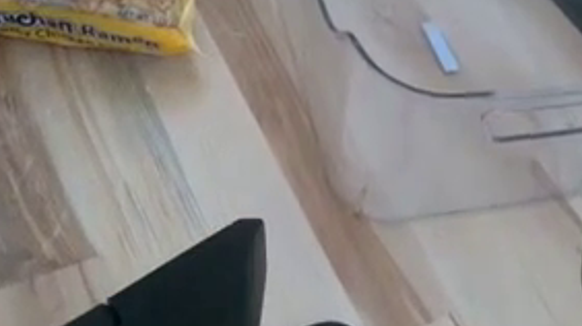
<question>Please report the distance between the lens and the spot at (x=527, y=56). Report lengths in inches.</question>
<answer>15.7in</answer>
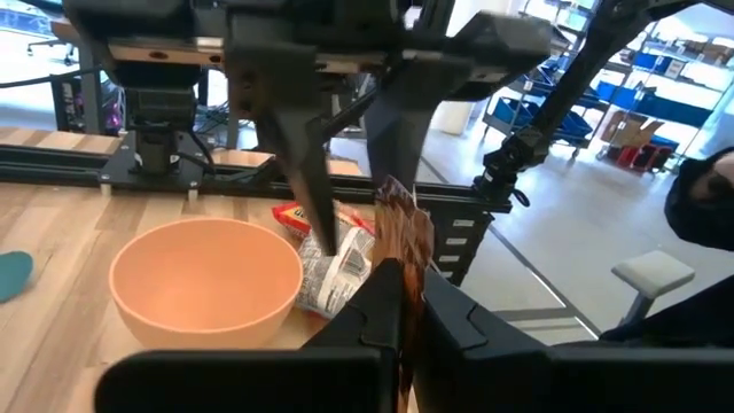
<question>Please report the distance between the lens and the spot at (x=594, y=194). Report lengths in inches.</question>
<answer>157.3in</answer>
